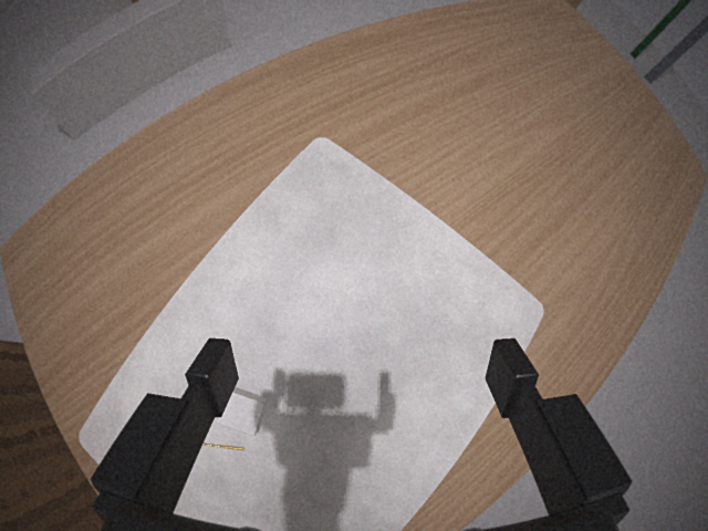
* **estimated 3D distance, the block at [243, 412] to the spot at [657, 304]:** 196.8 cm
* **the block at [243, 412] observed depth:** 28.7 cm
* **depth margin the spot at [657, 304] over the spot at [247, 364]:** 96.7 cm
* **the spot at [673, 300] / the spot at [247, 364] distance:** 213.0 cm
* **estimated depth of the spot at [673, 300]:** 131.9 cm
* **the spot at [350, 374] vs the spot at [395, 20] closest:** the spot at [350, 374]
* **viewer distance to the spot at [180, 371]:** 31.6 cm
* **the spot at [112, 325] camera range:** 31.6 cm
